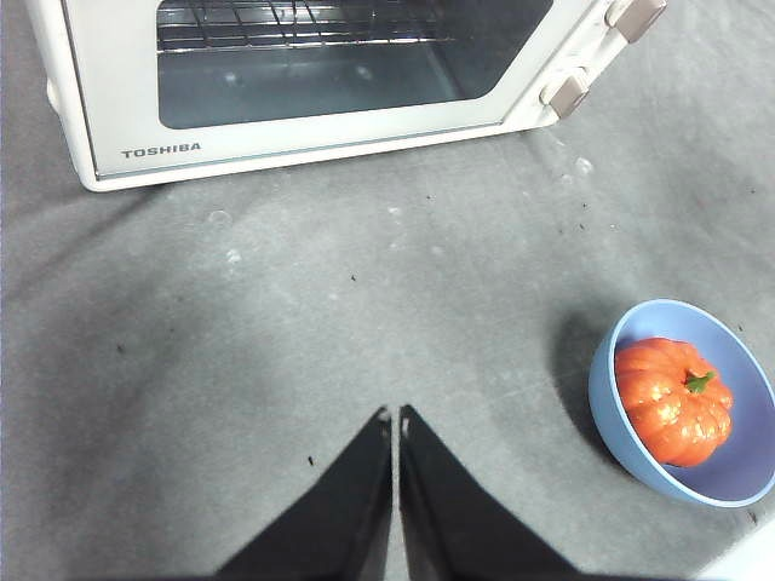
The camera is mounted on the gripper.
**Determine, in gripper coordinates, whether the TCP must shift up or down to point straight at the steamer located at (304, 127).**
up

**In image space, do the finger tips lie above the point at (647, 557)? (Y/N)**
Y

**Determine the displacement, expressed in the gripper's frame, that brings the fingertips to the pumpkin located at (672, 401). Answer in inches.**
right by 6.7 in, down by 4.5 in, forward by 7.7 in

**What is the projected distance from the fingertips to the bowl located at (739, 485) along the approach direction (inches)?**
6.9 in

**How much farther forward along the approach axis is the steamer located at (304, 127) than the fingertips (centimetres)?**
25.1 cm

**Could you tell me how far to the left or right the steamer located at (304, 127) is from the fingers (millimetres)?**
left by 59 mm

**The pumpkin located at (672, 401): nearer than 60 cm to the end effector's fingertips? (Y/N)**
Y

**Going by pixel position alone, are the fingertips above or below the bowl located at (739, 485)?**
above

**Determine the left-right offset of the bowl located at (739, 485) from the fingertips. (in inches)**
right by 8.4 in

